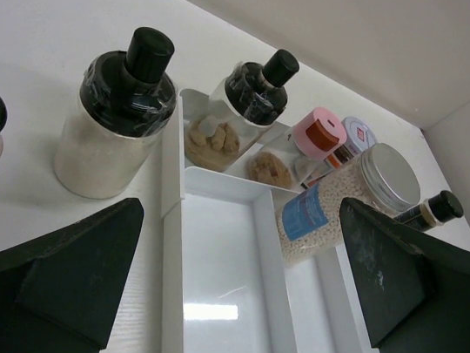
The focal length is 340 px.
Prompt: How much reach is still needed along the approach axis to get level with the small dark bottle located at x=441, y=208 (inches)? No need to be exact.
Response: 6 inches

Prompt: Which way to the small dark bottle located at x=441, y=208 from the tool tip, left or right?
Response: right

